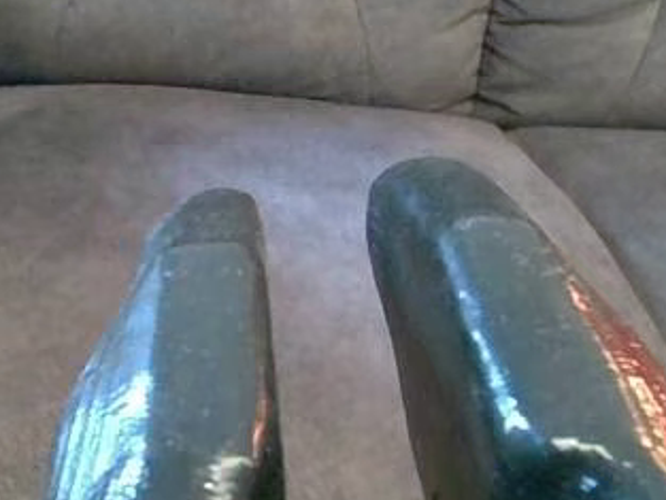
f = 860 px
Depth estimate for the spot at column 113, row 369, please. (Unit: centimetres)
6.2 cm.
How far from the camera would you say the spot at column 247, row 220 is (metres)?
0.084 m.
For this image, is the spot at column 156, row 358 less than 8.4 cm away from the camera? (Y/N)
Y.
